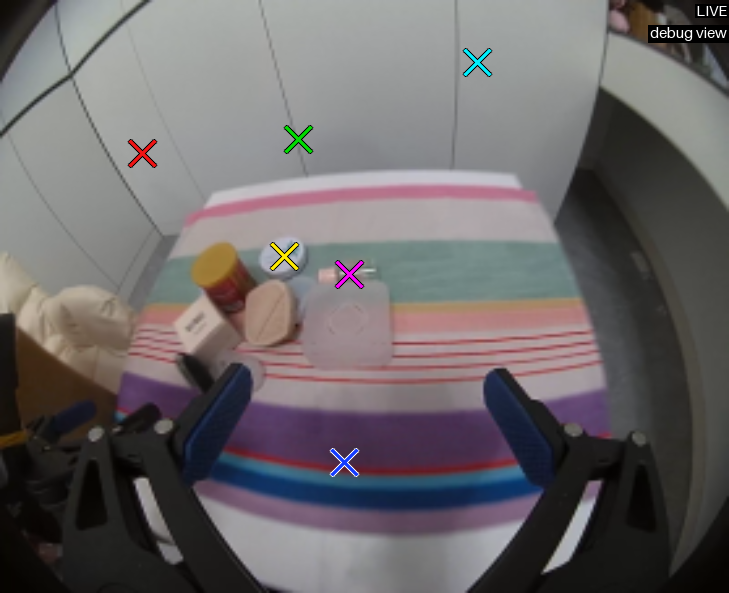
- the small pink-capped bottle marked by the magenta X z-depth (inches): 12
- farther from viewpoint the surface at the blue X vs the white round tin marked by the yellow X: white round tin marked by the yellow X
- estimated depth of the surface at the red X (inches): 29
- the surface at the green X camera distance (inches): 29
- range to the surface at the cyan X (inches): 19
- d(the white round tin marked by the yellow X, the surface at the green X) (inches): 23
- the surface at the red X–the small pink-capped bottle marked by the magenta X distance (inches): 42
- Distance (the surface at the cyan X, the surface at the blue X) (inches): 32
